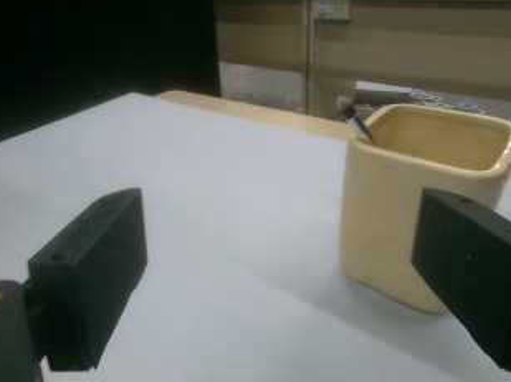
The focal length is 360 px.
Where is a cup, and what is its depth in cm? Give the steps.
Pixel: (444, 149)
Edges: (374, 287), (447, 112)
Size in the image = sqrt((447 - 374)^2 + (287 - 112)^2) = 190 px
Real size ≈ 12.7 cm
Distance from the camera = focal length * real size / size in the image = 360 * 12.7 / 190 = 24.1 cm
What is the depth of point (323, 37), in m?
1.57
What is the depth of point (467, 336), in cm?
22.0
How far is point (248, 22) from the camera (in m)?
1.74
